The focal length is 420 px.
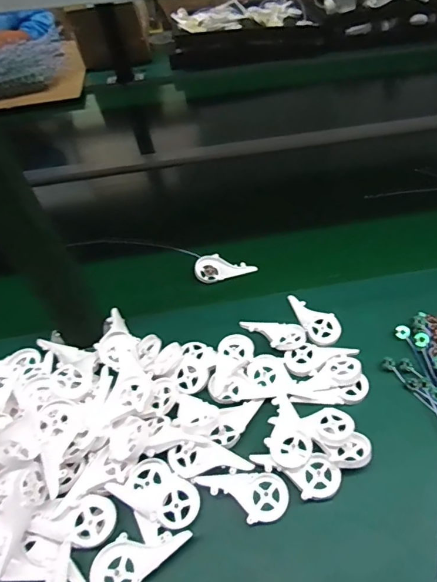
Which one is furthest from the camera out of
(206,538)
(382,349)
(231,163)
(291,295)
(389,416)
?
(231,163)

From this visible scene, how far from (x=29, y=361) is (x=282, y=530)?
1.286ft

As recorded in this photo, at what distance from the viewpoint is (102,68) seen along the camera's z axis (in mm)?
1204

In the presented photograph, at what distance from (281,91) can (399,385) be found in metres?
1.10

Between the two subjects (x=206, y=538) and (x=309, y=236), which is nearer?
(x=206, y=538)

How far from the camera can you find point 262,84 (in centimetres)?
128.2

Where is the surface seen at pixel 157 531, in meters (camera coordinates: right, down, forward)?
(-0.058, 0.237, 0.440)

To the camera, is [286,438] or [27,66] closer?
[286,438]

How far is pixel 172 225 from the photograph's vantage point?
1691 mm

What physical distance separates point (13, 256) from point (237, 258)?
1.30 metres

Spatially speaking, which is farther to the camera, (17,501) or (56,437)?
(56,437)

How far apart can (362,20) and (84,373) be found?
49.20 inches

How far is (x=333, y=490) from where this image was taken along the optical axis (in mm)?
437

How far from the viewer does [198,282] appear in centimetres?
67.1

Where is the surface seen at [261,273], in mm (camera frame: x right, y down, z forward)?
(72, -30, 672)

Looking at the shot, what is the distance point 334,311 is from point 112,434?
0.32m

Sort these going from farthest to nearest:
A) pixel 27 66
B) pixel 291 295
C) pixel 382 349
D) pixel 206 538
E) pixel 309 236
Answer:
pixel 27 66, pixel 309 236, pixel 291 295, pixel 382 349, pixel 206 538

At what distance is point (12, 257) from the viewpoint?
170.4 centimetres

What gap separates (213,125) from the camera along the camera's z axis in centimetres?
137.6

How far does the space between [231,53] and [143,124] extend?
0.35 meters

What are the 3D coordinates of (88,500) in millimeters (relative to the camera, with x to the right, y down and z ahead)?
(-127, 209, 454)

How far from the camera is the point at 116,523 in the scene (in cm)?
45.2

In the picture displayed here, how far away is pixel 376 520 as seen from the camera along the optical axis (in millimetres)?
426
